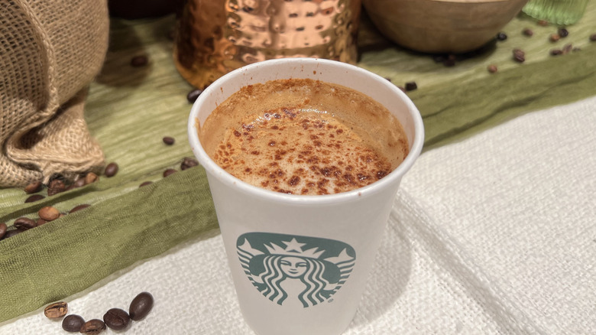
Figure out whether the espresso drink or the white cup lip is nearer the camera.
The white cup lip.

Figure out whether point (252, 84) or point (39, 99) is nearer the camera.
Point (252, 84).

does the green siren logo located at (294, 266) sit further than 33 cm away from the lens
Nope.

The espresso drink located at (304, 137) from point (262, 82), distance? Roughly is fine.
3 cm.

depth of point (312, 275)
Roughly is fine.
26 cm.

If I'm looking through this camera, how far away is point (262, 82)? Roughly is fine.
28 cm.

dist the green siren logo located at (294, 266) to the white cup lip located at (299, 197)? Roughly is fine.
3 cm.

